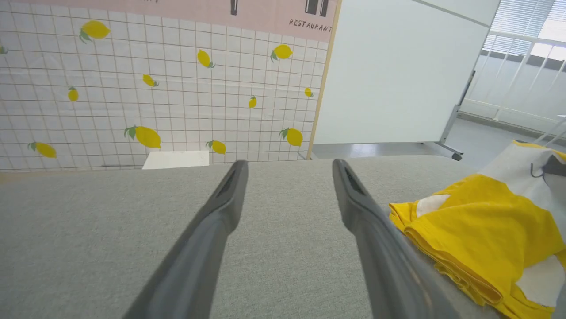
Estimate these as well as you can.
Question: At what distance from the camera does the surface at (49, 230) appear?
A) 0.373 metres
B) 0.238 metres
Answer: B

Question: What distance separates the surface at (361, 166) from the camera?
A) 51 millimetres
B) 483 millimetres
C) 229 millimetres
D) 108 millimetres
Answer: B

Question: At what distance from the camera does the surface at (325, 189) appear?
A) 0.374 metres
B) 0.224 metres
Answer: A

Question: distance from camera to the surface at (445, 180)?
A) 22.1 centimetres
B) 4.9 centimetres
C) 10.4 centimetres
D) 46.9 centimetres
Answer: D

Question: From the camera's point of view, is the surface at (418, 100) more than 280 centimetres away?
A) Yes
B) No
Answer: B

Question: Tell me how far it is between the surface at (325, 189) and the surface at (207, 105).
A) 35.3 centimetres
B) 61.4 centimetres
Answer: B

